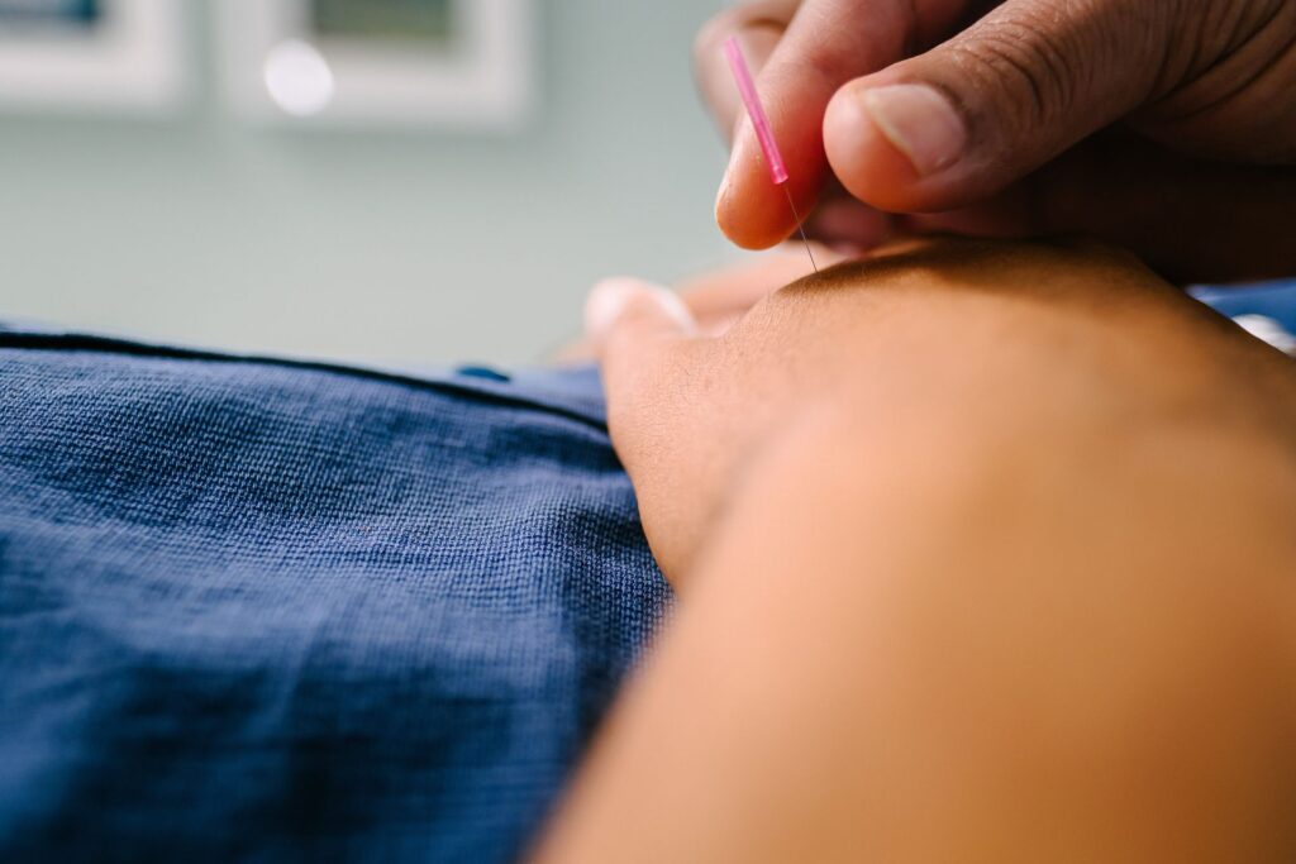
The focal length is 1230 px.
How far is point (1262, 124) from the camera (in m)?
0.124
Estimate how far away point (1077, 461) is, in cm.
7.1
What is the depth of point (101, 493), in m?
0.089
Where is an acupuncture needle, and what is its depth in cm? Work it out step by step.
Position in the image: (763, 132)
Endpoints: (727, 39), (815, 270)
Size in the image = √((815 - 727)² + (270 - 39)²) = 247 px
Actual size ≈ 2.2 cm
Distance from the camera = focal length · actual size / size in the image = 1230 · 2.2 / 247 = 11.0 cm
